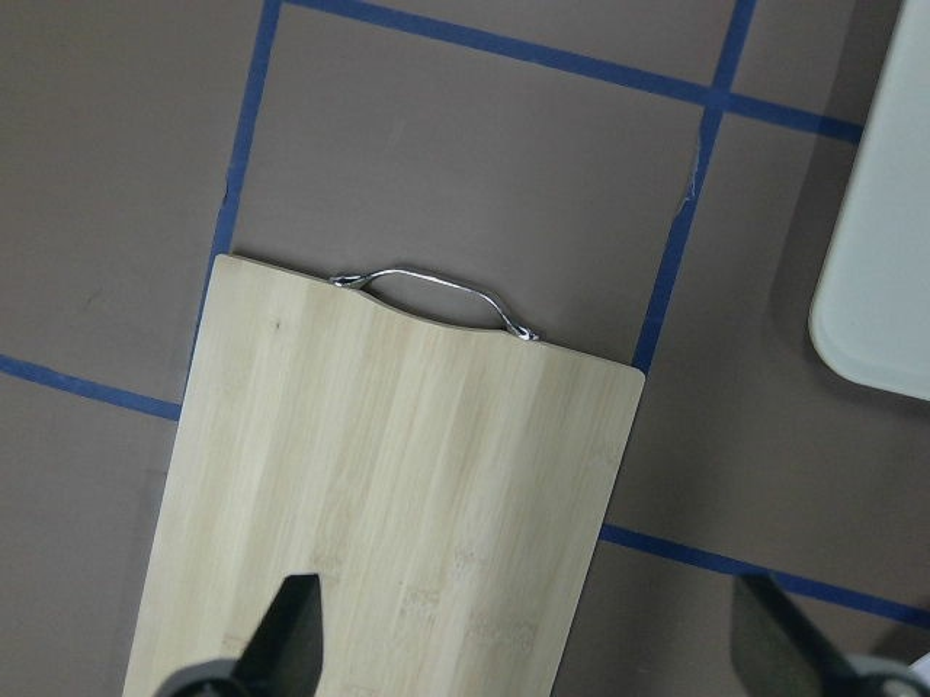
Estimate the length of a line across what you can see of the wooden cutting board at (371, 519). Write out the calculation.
Real span ≈ 24.0 cm
Endpoints: (169, 474), (586, 568)
Span in the image = √((586 - 169)² + (568 - 474)²) = 427 px
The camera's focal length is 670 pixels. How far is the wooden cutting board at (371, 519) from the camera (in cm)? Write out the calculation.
Distance = focal length · real span / span in the image = 670 · 24.0 / 427 = 37.7 cm
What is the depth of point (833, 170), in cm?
34.6
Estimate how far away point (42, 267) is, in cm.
39.1
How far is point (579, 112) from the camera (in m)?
0.355
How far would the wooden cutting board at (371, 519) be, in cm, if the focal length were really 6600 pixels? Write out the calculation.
Distance = focal length · real span / span in the image = 6600 · 24.0 / 427 = 371.0 cm
